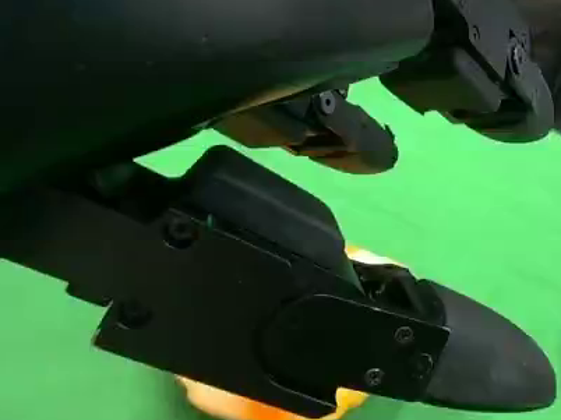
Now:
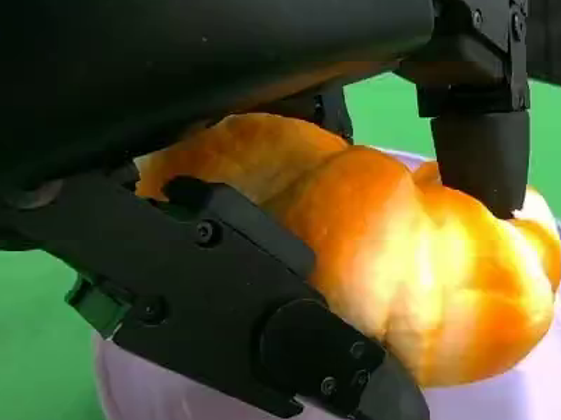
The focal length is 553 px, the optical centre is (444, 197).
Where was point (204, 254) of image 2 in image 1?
on the gripper
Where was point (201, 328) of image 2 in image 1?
on the gripper
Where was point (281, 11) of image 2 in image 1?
on the gripper
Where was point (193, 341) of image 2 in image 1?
on the gripper
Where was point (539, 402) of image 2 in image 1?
out of view
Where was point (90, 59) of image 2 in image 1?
on the gripper
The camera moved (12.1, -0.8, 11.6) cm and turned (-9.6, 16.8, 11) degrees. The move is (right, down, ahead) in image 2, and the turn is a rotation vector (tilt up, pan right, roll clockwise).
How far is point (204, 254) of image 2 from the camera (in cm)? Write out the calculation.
Match in image 1: it moves with the camera, so can't triangulate
Estimated depth ~ 8.2 cm
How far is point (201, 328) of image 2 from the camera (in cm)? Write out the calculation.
Match in image 1: it moves with the camera, so can't triangulate
Estimated depth ~ 8.2 cm
